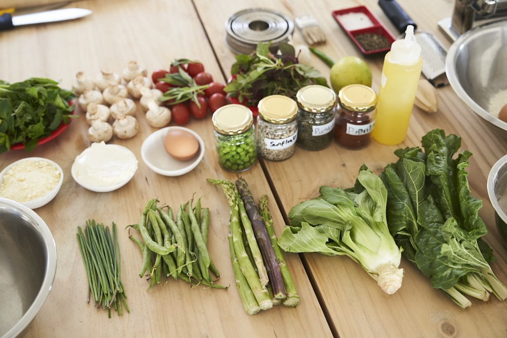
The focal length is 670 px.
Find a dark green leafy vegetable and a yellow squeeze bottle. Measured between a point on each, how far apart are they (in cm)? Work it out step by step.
Dark green leafy vegetable: pixel (270, 74), depth ≈ 122.3 cm
Yellow squeeze bottle: pixel (398, 90), depth ≈ 112.1 cm
Gap in the image plane ≈ 21.5 cm
Depth gap = 122.3 - 112.1 = 10.2 cm
Distance = √(gap in the image plane² + depth gap²) = √(21.5² + 10.2²) = 23.8 cm
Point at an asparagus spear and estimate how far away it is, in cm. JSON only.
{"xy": [262, 240], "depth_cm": 103.7}
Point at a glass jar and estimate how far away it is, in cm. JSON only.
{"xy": [234, 137], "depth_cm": 110.3}
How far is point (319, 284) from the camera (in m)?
1.014
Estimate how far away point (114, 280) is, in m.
1.014
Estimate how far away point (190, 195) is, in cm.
114.4
